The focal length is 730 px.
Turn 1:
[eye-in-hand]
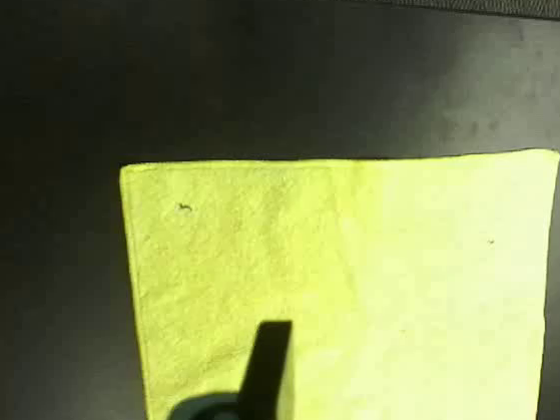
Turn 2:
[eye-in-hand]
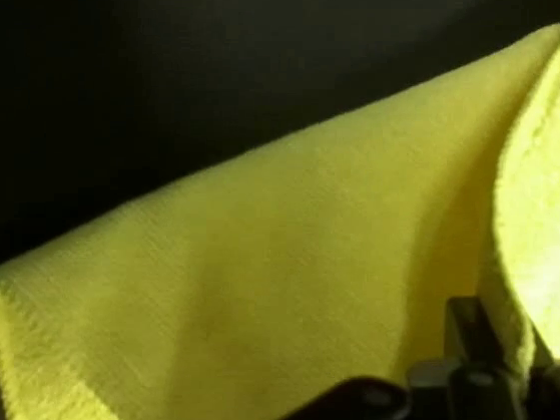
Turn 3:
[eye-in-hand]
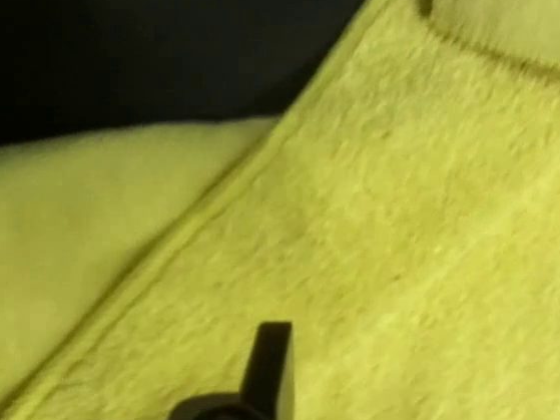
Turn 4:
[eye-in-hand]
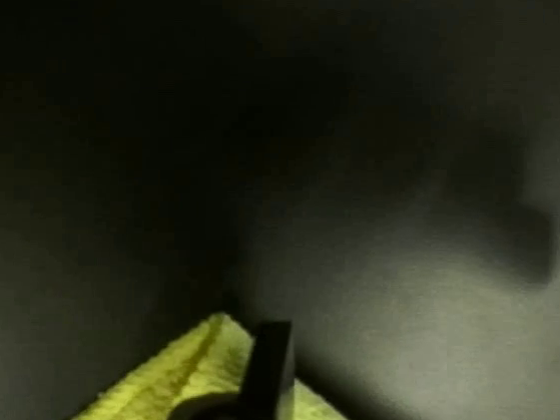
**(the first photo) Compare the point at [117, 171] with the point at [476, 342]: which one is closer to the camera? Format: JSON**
{"result": "point at [117, 171]"}

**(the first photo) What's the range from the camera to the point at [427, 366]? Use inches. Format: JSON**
{"result_in": 25.6}

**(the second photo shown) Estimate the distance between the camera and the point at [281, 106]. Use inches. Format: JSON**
{"result_in": 9.0}

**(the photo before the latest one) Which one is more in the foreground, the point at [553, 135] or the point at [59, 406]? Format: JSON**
{"result": "point at [59, 406]"}

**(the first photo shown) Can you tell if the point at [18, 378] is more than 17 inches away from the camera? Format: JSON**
{"result": true}

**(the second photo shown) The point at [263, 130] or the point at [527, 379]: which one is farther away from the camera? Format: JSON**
{"result": "point at [263, 130]"}

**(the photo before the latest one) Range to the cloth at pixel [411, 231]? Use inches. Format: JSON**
{"result_in": 9.4}

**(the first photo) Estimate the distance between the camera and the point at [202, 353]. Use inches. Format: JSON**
{"result_in": 24.0}

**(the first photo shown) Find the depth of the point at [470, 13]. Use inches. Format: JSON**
{"result_in": 22.4}

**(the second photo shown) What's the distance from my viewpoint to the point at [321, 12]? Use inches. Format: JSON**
{"result_in": 9.0}

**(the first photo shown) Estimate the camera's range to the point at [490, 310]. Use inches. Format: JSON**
{"result_in": 25.5}

